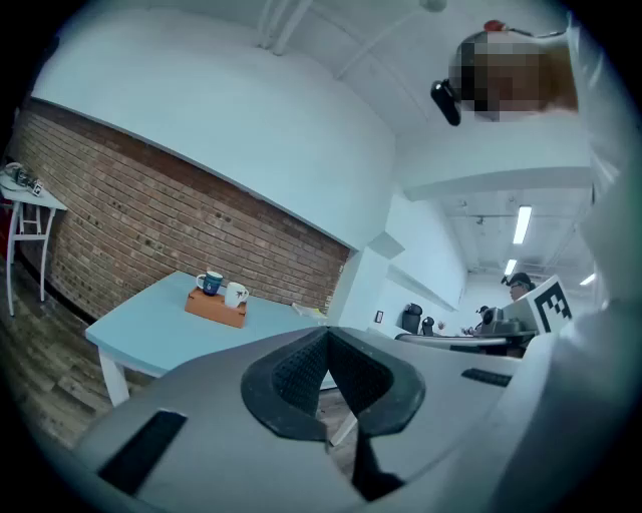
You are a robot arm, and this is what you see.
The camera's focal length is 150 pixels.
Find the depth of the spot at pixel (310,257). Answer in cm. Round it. ~124 centimeters
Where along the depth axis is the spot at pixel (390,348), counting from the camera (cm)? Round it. ~7 centimeters
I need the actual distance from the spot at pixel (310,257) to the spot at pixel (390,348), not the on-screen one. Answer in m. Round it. ~1.18 meters
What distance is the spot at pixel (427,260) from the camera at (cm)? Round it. ~213 centimeters
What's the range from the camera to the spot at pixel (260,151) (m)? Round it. ~0.84 meters
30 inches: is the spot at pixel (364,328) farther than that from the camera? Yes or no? yes
